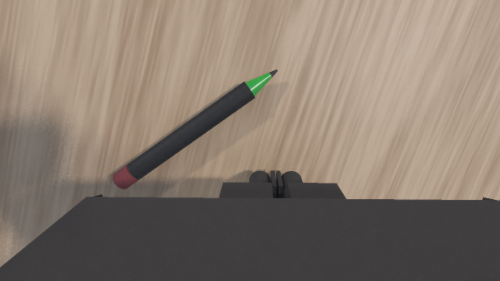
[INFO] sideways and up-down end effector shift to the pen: Left 4.4 centimetres, up 3.1 centimetres.
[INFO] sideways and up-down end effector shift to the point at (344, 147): Right 4.1 centimetres, up 1.7 centimetres.
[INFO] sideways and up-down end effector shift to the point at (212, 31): Left 3.4 centimetres, up 7.9 centimetres.
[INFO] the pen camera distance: 12.9 centimetres.
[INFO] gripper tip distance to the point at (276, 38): 7.8 centimetres.
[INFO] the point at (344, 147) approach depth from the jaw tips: 1.5 centimetres.
